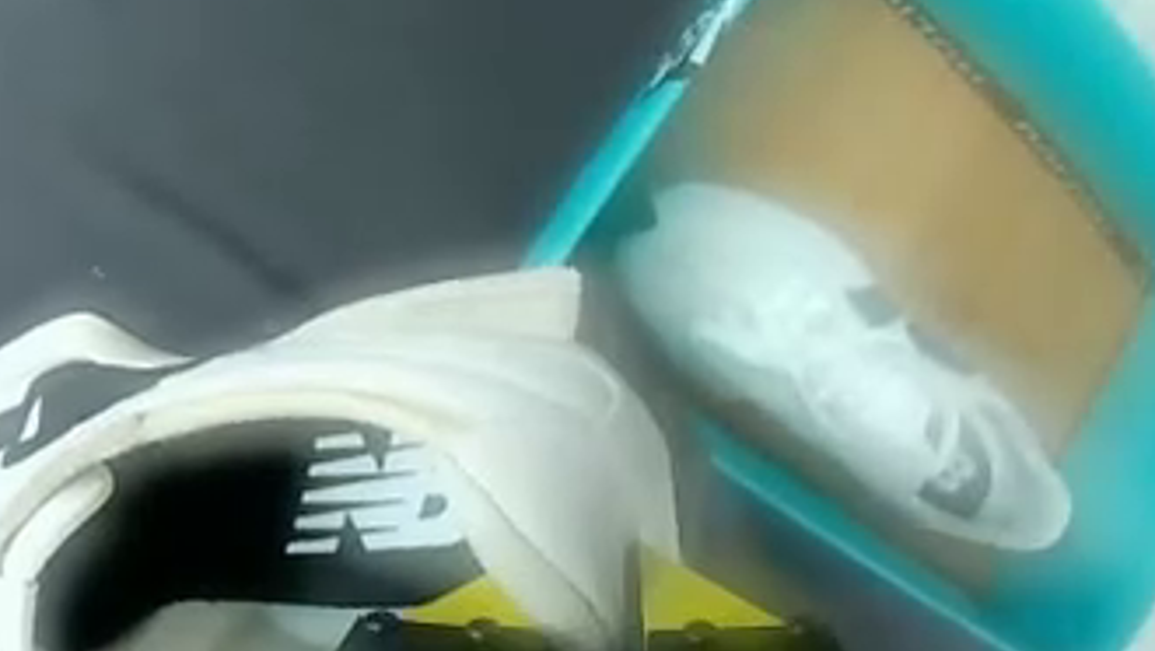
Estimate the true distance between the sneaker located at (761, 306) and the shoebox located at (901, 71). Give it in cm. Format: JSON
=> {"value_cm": 18.2}
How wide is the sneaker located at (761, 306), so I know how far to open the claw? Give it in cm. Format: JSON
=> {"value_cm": 8.3}
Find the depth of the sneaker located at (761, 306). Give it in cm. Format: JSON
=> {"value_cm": 36.8}
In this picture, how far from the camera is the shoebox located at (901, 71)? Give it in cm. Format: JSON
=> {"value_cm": 41.7}
